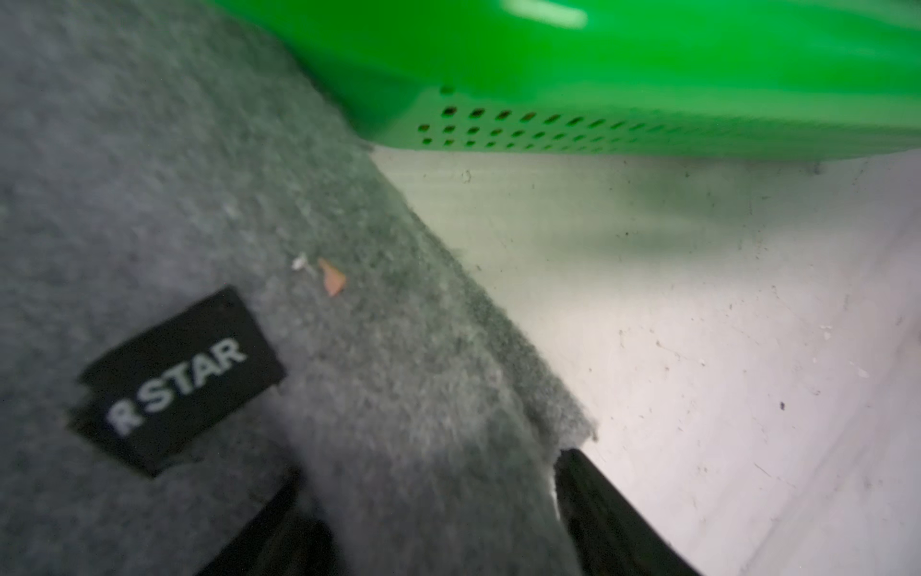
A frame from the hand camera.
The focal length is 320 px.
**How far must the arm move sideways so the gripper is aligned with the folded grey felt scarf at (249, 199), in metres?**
0.047 metres left

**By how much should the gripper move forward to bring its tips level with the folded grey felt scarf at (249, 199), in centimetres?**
1.1 centimetres

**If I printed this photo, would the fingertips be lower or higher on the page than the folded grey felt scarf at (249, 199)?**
lower

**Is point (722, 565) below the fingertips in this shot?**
yes

